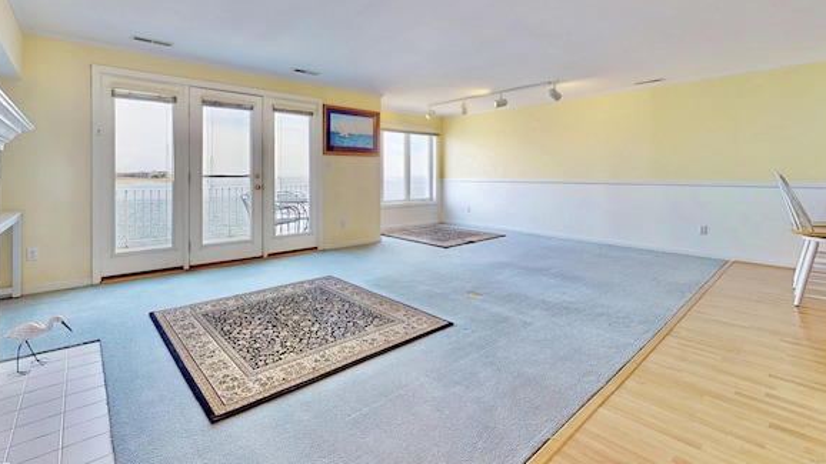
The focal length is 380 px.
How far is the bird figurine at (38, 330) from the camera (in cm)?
196.0
